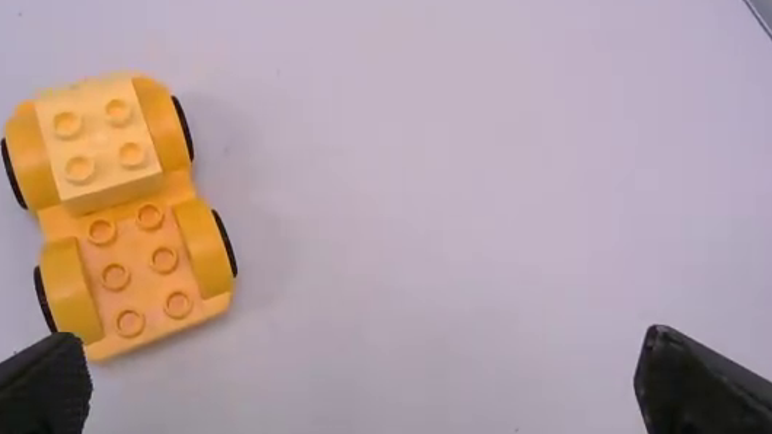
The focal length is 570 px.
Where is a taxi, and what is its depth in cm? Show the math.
Position in the image: (128, 217)
Edge pixels: (68, 86), (158, 338)
Size in the image = √((158 − 68)² + (338 − 86)²) = 268 px
Actual size ≈ 8.9 cm
Distance = focal length × actual size / size in the image = 570 × 8.9 / 268 = 18.9 cm
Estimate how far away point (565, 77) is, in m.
0.300
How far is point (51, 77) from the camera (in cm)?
22.8
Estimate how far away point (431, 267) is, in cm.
24.0
